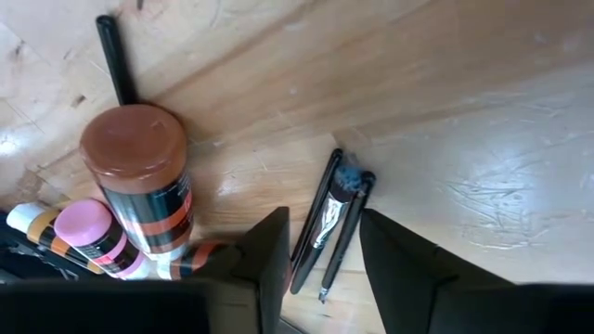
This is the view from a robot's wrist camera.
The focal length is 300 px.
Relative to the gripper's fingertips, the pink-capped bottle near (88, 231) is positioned 16.0 centimeters left, 6.2 centimeters down and 8.9 centimeters forward.
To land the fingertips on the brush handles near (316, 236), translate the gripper 0.2 centimeters left, 1.7 centimeters down and 1.6 centimeters forward.
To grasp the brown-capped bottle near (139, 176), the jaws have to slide left.
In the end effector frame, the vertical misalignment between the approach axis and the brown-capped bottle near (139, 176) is 1.8 centimeters up.
